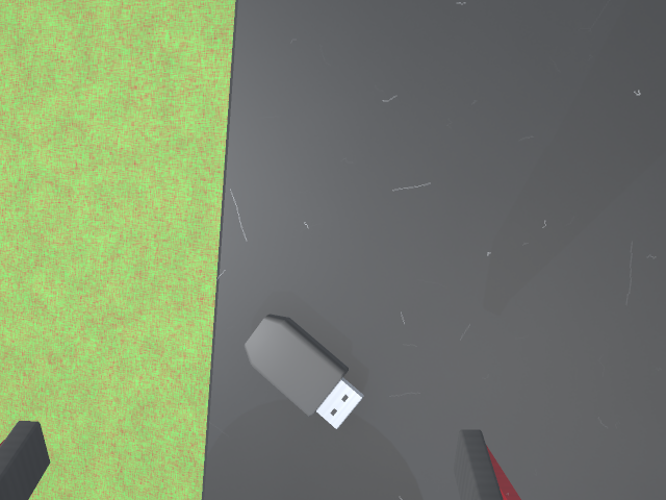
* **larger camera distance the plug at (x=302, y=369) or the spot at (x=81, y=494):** the spot at (x=81, y=494)
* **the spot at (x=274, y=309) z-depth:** 19.6 cm
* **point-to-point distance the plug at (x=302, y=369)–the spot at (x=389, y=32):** 11.0 cm
